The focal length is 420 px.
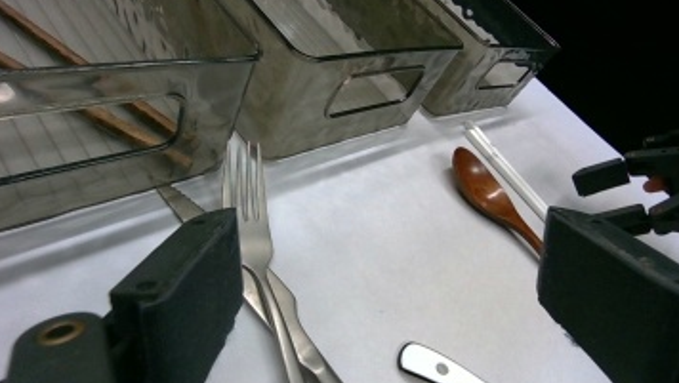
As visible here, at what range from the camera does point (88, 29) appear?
0.847ft

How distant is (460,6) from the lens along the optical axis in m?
0.47

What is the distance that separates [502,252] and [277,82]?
19.3 cm

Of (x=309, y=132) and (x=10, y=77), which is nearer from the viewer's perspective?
(x=10, y=77)

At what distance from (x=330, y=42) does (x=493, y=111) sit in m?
0.18

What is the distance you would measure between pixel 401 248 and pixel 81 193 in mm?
167

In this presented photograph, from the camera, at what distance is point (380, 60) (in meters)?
0.23

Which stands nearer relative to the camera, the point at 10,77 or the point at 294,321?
the point at 10,77

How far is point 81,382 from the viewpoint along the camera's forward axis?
5.2cm

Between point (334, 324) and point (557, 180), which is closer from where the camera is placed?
point (334, 324)

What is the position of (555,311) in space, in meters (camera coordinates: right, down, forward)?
(0.049, 0.027, 0.091)

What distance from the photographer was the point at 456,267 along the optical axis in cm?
25.9

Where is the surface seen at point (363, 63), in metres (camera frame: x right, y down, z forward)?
(0.013, -0.069, 0.227)

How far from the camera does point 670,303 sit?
2.46 inches

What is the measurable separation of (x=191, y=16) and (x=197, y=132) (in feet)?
0.22

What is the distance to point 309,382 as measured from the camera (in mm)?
176

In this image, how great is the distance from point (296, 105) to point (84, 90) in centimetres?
10.1

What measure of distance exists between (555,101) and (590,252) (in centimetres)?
51.7

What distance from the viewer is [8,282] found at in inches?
6.24

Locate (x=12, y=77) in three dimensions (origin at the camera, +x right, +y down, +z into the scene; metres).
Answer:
(-0.094, -0.033, 0.123)

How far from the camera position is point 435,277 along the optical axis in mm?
247

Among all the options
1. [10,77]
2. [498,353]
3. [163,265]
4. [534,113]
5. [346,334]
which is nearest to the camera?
[163,265]

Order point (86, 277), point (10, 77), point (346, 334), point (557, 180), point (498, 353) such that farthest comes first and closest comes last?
point (557, 180), point (498, 353), point (346, 334), point (86, 277), point (10, 77)
